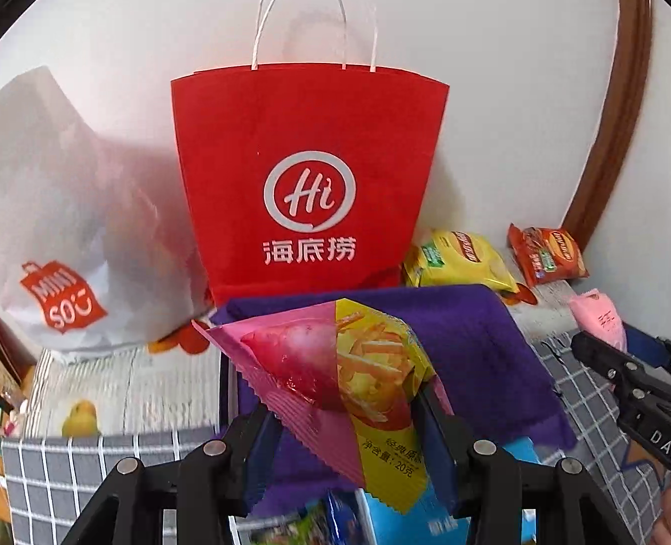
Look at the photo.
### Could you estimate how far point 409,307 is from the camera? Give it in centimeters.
Approx. 36.2 centimeters.

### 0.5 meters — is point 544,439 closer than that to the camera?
Yes.

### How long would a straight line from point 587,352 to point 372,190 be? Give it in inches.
Approx. 8.8 inches.

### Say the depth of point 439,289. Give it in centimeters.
Approx. 36.7 centimeters.

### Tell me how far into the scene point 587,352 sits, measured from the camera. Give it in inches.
Approx. 5.1 inches.

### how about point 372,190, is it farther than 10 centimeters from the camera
Yes.

